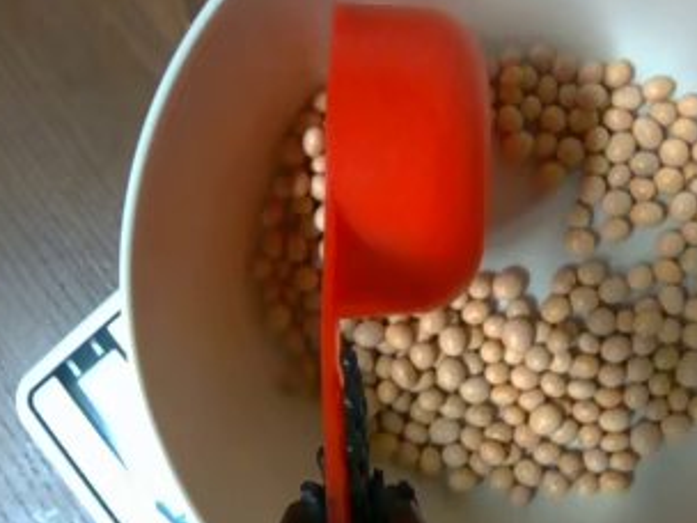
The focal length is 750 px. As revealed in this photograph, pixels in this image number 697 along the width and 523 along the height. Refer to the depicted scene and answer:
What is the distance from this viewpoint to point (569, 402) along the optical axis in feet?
0.613

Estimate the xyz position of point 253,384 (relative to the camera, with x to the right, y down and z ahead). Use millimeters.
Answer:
(-22, 28, 169)

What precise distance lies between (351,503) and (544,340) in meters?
0.111

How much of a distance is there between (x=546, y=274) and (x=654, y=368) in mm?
35

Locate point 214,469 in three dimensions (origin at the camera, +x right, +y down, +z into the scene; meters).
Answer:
(-0.026, 0.041, 0.144)

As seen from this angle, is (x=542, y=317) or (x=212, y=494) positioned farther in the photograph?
(x=542, y=317)

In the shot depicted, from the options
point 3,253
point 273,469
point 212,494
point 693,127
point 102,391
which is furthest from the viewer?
point 3,253

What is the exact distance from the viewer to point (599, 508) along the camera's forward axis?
0.601 feet

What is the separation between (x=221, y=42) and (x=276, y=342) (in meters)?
0.074

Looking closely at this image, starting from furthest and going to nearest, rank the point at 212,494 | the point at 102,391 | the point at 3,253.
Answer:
the point at 3,253 > the point at 102,391 > the point at 212,494

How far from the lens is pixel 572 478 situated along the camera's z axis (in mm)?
187

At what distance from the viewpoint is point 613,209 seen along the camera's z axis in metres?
0.186

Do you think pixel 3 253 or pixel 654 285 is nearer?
pixel 654 285

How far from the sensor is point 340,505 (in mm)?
82

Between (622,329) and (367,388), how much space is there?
0.212ft

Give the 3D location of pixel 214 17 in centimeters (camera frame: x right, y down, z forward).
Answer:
(-2.5, -4.4, 13.7)

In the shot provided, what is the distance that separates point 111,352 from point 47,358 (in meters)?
0.022

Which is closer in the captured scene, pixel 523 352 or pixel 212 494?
pixel 212 494

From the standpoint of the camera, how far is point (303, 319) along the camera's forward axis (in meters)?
0.189

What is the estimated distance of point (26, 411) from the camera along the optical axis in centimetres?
22.9

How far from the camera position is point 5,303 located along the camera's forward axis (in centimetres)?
24.6

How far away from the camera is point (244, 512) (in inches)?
5.66

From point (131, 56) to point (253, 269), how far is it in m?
0.105
